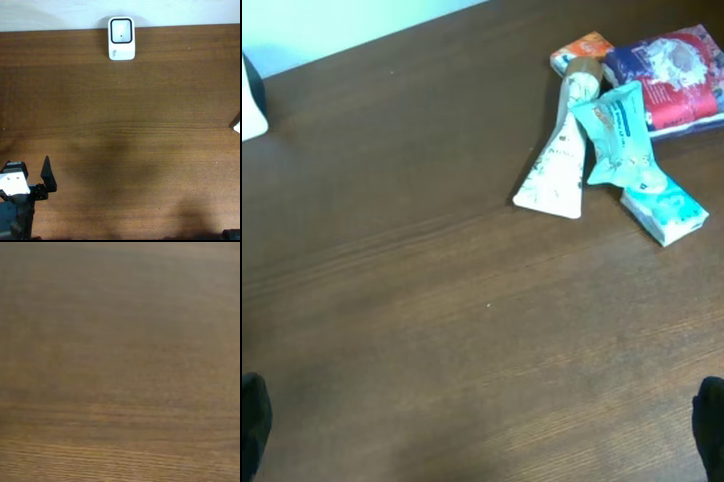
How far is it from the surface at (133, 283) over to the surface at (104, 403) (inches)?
6.8 in
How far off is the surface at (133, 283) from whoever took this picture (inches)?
16.8 in
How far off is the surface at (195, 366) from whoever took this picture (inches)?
13.6 in
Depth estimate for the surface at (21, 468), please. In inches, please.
10.2 in
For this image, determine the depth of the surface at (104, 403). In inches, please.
12.0 in
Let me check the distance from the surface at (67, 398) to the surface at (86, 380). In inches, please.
1.0 in
